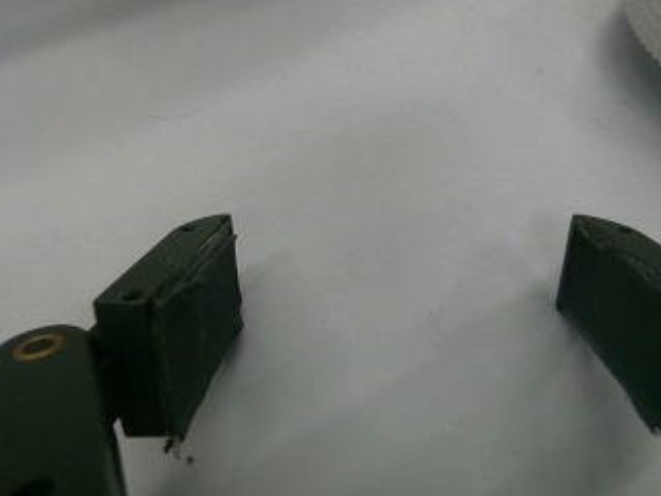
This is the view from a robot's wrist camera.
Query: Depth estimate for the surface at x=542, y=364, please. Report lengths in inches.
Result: 3.8 in
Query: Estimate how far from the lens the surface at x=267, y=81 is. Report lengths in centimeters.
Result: 14.1 cm
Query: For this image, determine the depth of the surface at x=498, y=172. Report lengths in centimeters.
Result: 12.0 cm
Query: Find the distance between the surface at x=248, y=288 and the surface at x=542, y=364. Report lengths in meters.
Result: 0.070 m
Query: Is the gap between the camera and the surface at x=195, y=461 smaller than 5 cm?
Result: no
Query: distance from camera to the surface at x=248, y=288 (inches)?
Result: 4.4 in
